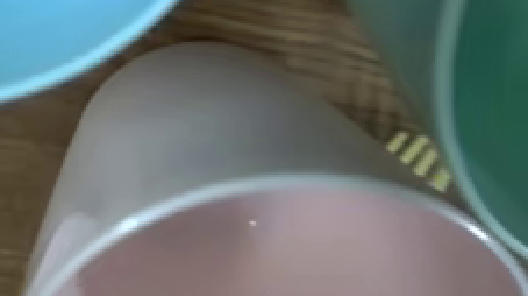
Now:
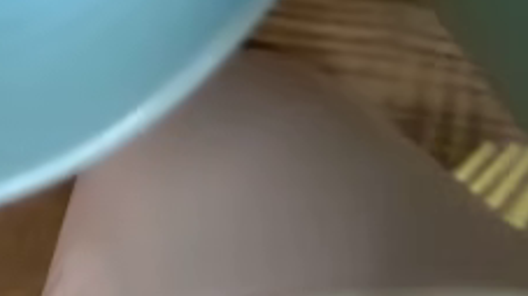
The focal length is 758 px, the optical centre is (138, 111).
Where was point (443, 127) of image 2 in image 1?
[369, 121]
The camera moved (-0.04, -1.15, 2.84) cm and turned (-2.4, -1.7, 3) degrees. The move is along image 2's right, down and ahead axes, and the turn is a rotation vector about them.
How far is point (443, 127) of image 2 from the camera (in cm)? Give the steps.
Match in image 1: (369, 121)
Lens distortion: small
Corrected for the turn = (369, 121) rotated by (2.4, 1.7, -3) degrees = (393, 76)
Shift in y = 76 - 127 = -51 px
Pixels from centre = 76 - 111 = -35 px
Depth = (focal length * move down - pixels from centre * move ahead) / shift = (758 * (-1.15) - (-35) * 2.84) / (-51) = (-871.7 - (-99.4)) / (-51) = -772.3 / (-51) = 15.1 cm
